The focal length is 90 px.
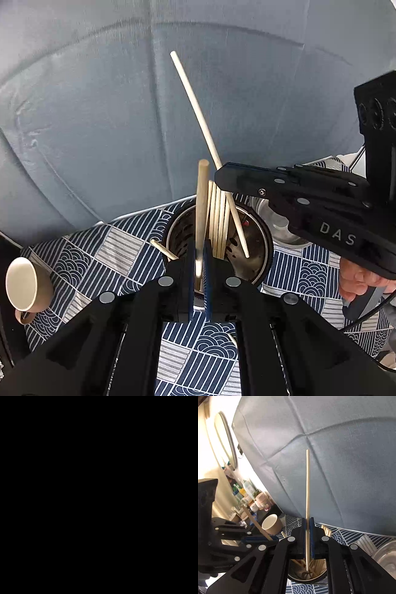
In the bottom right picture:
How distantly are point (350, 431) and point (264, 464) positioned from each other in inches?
12.15

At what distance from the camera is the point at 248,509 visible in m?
0.675

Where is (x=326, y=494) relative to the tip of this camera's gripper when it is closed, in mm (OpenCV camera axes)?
(62, -42, 102)

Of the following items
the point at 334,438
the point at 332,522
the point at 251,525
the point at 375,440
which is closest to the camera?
the point at 375,440

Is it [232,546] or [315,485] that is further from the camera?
[315,485]

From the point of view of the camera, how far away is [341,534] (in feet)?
0.932

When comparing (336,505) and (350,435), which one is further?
(336,505)

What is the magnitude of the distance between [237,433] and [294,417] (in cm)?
36.2

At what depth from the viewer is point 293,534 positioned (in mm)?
90

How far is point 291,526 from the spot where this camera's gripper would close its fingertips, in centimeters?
33.7

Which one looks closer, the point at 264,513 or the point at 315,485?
the point at 315,485

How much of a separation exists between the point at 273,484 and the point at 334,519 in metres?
0.280

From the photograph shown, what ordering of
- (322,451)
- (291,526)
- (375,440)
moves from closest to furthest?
(375,440)
(322,451)
(291,526)

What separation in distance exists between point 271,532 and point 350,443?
45.5cm

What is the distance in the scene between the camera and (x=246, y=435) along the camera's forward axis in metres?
0.273

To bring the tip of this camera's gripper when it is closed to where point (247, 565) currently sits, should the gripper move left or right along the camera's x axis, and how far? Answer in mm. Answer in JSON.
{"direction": "left", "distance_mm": 51}

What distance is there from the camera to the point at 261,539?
0.405 feet

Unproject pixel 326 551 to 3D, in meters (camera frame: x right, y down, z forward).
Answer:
(0.024, 0.046, 0.064)

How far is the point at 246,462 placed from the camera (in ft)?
1.501

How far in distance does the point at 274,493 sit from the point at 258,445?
25.1 centimetres

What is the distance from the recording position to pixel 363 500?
0.164m

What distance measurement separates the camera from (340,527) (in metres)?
0.302

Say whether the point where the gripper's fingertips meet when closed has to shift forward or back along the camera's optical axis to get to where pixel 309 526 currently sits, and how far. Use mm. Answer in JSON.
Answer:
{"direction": "back", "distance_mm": 19}

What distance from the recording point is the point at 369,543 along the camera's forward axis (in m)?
0.195

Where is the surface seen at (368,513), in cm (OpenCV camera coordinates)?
(17.3, 4.6, 17.7)

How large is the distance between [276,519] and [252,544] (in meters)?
0.348

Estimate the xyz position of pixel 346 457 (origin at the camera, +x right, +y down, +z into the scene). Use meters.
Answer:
(0.085, -0.065, 0.135)
